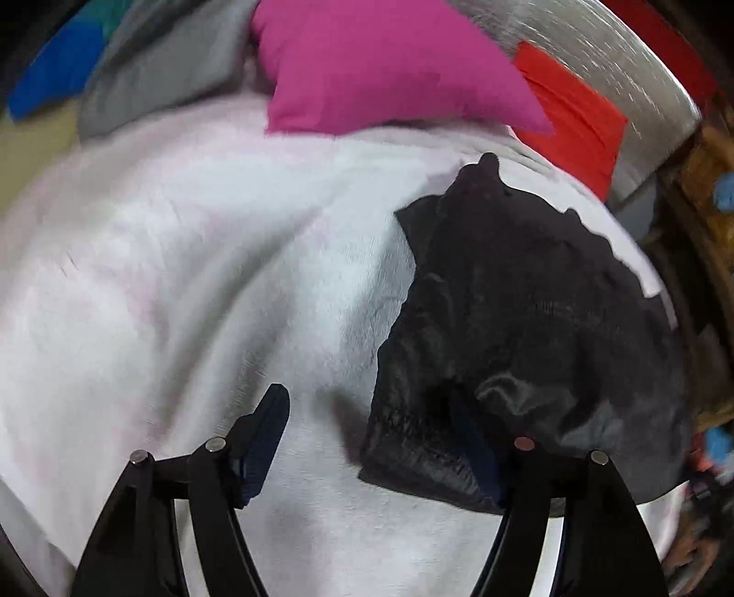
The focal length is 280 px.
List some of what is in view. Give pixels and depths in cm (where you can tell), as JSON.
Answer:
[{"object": "black garment", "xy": [527, 299], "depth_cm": 14.1}, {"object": "pink pillow", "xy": [376, 69]}]

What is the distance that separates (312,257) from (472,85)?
27.5 cm

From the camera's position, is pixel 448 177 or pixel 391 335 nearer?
pixel 391 335

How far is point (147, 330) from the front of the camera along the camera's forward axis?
0.122 meters

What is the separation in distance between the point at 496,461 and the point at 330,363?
93 mm

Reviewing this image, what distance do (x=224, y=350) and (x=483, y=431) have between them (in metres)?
0.122

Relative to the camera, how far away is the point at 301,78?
0.196 metres

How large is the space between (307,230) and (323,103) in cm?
14.7

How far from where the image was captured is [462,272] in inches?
5.58

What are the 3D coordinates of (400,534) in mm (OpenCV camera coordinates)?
(17, 114, 110)

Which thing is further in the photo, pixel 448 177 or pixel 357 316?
pixel 448 177

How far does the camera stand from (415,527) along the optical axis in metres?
0.113

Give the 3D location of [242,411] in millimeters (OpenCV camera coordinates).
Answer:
(-59, 47, 118)

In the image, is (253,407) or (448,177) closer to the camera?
(253,407)

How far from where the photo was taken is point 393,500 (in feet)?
0.382

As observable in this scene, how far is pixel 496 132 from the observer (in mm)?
335

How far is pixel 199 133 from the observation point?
20.4 cm

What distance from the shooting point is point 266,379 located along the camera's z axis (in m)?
0.128
